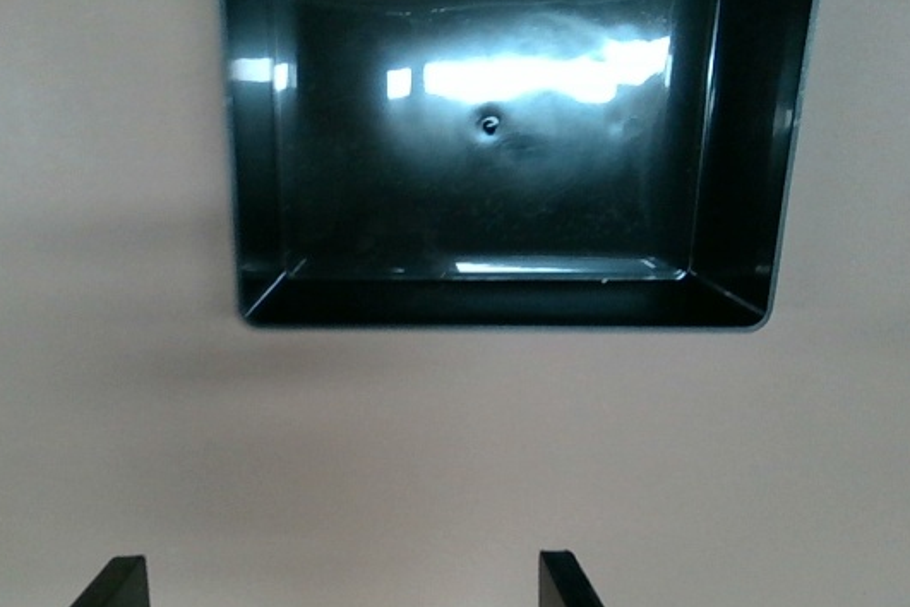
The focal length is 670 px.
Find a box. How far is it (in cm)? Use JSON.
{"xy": [494, 300], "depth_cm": 45.8}
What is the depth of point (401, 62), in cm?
45.6
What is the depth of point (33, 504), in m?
0.563
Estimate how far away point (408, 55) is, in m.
0.455
